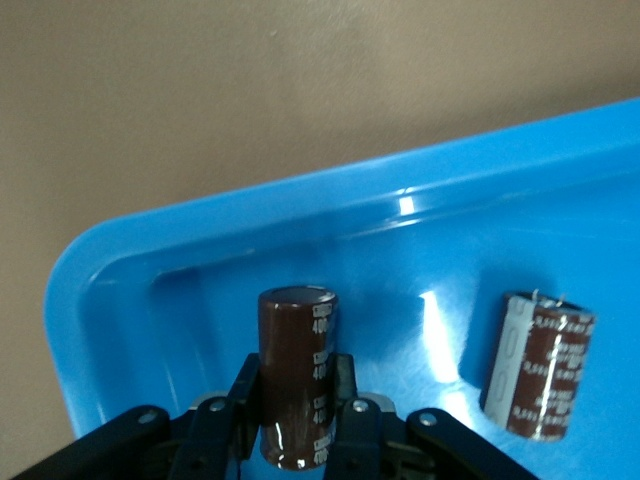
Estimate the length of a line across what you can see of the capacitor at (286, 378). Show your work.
True span ≈ 2.7 cm
Endpoints: (260, 378), (334, 378)
Span in the image = 334 - 260 = 74 px
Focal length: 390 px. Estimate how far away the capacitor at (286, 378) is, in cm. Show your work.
Distance = focal length · true span / span in the image = 390 · 2.7 / 74 = 14.2 cm
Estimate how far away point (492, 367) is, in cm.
14.5
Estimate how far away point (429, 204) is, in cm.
14.0
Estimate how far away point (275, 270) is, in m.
0.156
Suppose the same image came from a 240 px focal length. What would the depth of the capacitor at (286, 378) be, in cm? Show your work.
Distance = focal length · true span / span in the image = 240 · 2.7 / 74 = 8.8 cm
